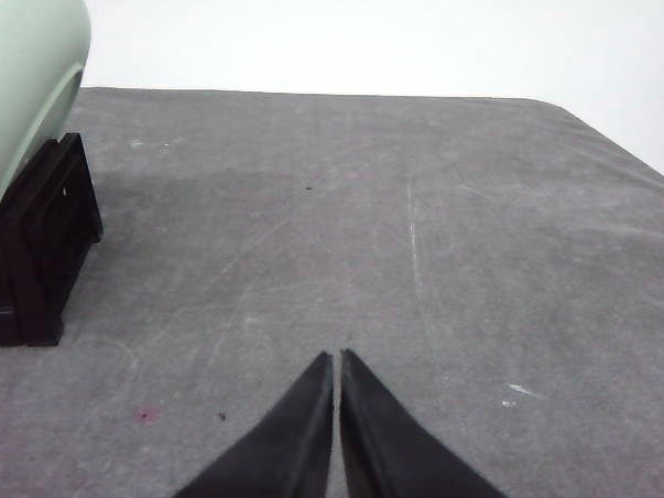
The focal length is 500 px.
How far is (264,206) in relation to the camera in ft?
1.389

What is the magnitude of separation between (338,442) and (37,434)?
13.9cm

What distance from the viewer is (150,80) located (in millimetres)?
667

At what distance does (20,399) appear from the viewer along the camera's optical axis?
0.247 meters

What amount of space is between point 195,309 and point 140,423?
0.278 ft

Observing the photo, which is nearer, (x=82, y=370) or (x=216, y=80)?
(x=82, y=370)

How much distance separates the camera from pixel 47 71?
22.4 centimetres

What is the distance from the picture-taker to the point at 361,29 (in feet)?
2.162

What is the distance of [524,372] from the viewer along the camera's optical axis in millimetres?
282

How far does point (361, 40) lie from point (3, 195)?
53.1cm

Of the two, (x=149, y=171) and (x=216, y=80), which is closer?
(x=149, y=171)

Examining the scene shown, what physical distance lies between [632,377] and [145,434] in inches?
10.37

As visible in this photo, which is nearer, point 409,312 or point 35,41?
point 35,41

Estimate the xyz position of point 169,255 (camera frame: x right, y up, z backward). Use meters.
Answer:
(-0.116, -0.004, -0.357)

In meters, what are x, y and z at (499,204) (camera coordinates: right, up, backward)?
(0.152, 0.041, -0.453)

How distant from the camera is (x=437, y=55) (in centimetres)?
68.5

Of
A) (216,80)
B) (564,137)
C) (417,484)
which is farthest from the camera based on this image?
(216,80)

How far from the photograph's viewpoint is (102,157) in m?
0.484

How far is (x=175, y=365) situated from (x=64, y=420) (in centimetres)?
5.7

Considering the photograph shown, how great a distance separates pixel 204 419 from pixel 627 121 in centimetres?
77.2

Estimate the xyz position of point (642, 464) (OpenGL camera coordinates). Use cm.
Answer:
(14.8, -10.3, -23.7)

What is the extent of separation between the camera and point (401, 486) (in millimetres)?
68

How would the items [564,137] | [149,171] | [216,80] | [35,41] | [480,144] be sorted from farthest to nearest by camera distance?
[216,80] > [564,137] > [480,144] > [149,171] > [35,41]
